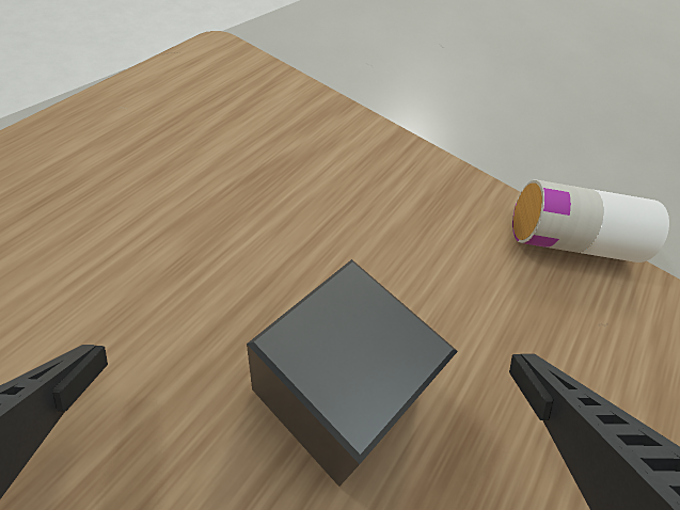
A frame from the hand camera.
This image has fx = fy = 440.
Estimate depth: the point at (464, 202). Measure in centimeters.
19.5
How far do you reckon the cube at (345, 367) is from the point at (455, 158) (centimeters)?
14.0
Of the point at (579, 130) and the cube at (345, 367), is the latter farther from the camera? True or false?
False
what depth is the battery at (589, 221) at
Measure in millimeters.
166
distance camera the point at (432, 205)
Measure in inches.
7.5
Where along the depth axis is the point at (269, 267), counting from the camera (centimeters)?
16.3
